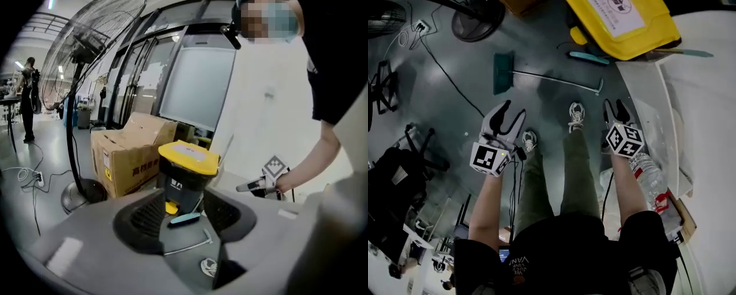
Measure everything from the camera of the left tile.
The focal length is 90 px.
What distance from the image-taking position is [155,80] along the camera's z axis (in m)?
1.236

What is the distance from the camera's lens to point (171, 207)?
0.649m

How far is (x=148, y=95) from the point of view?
1340mm

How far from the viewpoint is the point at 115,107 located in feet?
5.847

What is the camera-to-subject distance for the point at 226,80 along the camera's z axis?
2.890ft

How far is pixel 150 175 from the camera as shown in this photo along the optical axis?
869mm

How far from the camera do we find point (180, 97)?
3.835 ft

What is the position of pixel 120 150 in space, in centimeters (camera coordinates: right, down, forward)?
(-38.1, 2.3, 47.3)

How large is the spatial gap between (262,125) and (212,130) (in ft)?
1.902

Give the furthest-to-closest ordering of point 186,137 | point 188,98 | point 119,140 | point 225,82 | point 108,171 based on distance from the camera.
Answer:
point 186,137
point 188,98
point 225,82
point 119,140
point 108,171

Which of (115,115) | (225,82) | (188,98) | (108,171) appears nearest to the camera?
(108,171)

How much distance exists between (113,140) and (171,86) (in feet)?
3.732

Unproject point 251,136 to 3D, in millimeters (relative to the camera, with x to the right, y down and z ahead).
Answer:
(565, -93, 639)

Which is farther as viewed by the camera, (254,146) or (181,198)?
(254,146)

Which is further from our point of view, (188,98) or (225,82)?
(188,98)

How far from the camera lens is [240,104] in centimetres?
62.8

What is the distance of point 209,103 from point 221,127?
49.6 centimetres

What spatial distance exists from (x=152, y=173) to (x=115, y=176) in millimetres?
433

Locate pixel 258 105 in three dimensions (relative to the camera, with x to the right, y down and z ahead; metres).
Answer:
(0.624, -0.351, 0.573)

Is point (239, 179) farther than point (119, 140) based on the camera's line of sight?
No

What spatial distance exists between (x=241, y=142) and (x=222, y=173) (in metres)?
0.321

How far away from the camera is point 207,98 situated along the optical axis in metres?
1.025

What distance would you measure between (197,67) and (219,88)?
0.473 meters
